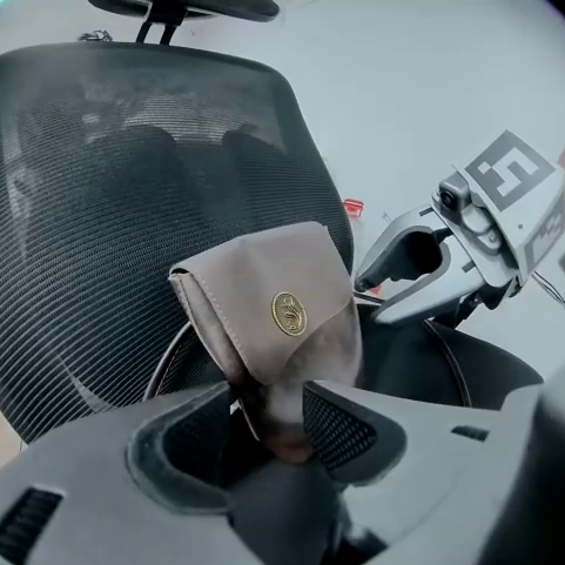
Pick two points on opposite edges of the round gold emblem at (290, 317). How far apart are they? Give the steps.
Real size ≈ 3.2 cm
Endpoints: (278, 293), (299, 334)
Size in pixels = √((299 − 278)² + (334 − 293)²) = 46 px
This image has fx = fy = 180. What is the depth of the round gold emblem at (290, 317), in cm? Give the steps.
Distance = focal length × real size ÷ size in pixels = 180 × 3.2 ÷ 46 = 12.5 cm
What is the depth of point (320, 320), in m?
0.131
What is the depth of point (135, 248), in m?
0.100
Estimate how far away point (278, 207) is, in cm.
18.8
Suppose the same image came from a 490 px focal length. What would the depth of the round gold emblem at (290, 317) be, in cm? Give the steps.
Distance = focal length × real size ÷ size in pixels = 490 × 3.2 ÷ 46 = 34.1 cm
